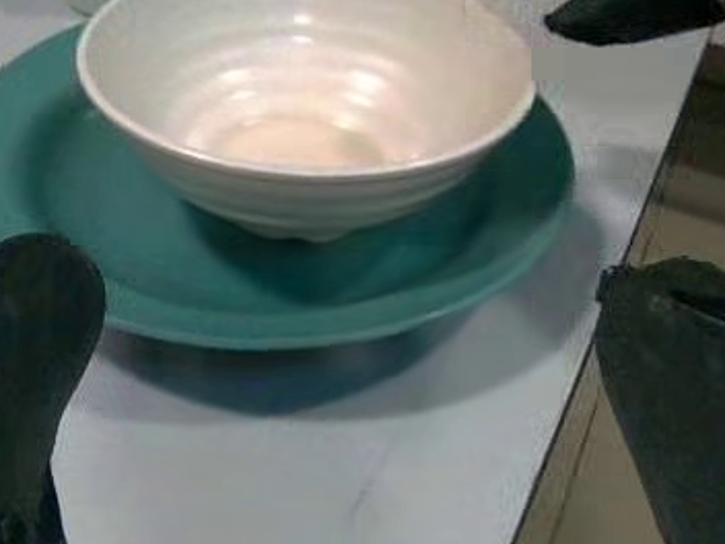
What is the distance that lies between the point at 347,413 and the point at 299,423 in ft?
0.048

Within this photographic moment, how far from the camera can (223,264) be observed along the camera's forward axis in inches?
11.24

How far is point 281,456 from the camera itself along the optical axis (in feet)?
0.775

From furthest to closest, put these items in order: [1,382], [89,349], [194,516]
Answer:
[194,516] > [89,349] > [1,382]

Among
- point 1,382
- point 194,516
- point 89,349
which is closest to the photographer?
point 1,382

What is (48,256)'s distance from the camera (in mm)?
89

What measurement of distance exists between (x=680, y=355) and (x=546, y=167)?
22.5 centimetres

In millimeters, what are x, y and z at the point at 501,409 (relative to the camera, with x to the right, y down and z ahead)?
(41, 41, 260)

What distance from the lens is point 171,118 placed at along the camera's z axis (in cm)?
30.6

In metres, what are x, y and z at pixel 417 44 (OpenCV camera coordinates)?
(0.021, -0.088, 0.322)

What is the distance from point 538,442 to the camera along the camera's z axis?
25.6 centimetres

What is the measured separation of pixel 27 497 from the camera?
7.9 centimetres

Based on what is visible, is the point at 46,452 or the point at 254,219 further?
the point at 254,219

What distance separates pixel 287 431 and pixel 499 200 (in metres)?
0.116

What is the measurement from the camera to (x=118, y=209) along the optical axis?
0.962ft

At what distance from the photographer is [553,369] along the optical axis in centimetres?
27.5

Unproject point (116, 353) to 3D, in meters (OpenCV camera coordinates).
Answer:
(-0.076, 0.025, 0.253)

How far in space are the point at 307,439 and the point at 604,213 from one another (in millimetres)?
160

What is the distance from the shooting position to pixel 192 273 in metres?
0.281

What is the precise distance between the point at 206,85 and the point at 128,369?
0.407 feet

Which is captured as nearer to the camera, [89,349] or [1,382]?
[1,382]

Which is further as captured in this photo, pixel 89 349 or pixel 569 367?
pixel 569 367

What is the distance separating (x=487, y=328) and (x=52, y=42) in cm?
21.1
